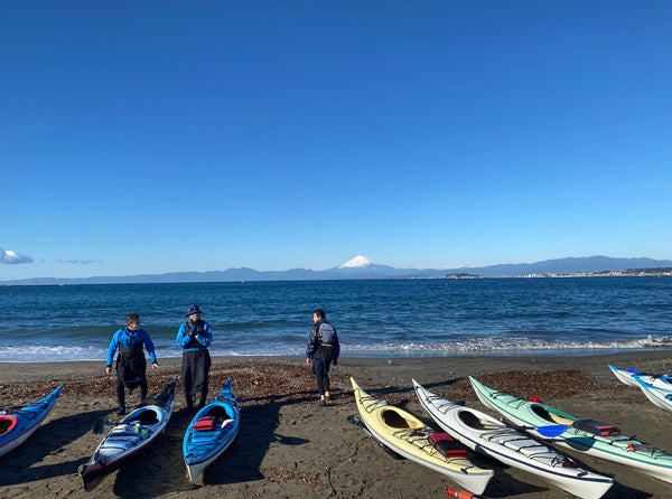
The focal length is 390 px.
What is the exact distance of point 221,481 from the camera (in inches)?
229

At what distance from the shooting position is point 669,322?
27.6 m

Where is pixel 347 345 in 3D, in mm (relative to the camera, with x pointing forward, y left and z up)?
(20500, -623, -5070)

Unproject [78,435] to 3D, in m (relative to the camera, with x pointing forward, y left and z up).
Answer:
(7.60, 5.05, -3.66)

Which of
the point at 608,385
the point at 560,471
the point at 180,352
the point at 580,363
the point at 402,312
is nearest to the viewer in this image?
the point at 560,471

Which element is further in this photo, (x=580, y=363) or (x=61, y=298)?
(x=61, y=298)

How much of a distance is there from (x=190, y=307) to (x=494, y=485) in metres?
6.34

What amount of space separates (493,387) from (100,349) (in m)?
19.1

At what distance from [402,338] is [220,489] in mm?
17814

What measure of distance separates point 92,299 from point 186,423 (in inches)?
2743

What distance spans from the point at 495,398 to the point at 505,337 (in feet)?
49.1

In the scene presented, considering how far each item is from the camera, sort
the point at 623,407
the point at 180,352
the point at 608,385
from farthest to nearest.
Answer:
the point at 180,352 → the point at 608,385 → the point at 623,407

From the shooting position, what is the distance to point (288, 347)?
2014cm

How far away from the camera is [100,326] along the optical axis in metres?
28.0

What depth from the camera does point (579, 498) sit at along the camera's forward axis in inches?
211

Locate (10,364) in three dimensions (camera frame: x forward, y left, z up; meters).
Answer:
(16.27, 13.67, -4.82)

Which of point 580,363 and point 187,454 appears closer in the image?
point 187,454

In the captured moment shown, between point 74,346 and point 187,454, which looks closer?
point 187,454

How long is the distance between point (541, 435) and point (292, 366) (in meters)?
9.26

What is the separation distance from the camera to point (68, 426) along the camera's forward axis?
318 inches

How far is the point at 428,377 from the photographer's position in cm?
1270

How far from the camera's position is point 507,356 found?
16.9m

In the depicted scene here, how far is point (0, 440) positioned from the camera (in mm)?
6379
